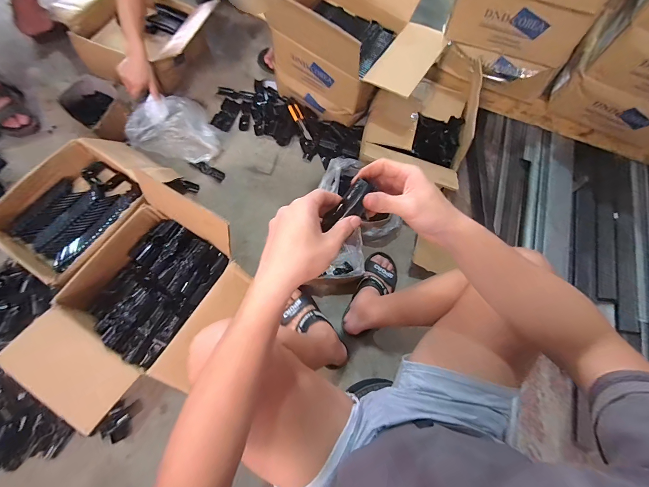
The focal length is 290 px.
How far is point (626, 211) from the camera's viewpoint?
89.2 centimetres

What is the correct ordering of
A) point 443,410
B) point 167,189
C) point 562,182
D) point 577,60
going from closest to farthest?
point 443,410, point 167,189, point 577,60, point 562,182

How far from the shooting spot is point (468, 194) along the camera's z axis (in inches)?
38.26

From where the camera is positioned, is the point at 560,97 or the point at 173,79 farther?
the point at 173,79

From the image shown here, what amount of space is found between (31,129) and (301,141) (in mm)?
905

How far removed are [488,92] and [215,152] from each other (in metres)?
0.895

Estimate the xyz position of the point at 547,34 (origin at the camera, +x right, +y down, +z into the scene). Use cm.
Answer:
(53.8, -50.5, 70.7)

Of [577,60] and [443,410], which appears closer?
[443,410]

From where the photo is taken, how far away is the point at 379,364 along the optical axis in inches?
31.08

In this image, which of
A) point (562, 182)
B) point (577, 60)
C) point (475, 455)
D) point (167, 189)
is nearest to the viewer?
point (475, 455)

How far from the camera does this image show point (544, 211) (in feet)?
2.900

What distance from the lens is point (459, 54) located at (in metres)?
0.846

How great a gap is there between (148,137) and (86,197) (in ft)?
0.853

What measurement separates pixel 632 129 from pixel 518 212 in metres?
0.366

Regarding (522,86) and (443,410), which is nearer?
(443,410)

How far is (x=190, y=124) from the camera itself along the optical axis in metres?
0.956

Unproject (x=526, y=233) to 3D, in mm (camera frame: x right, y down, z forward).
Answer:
(602, -29, 874)

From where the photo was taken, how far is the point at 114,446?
0.699 m

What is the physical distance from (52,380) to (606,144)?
63.10 inches

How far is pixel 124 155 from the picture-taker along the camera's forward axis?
0.831 metres

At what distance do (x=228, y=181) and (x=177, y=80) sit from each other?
43.1 cm

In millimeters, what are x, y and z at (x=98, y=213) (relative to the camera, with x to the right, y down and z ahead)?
(-647, -87, 839)

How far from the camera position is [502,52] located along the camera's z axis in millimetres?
779
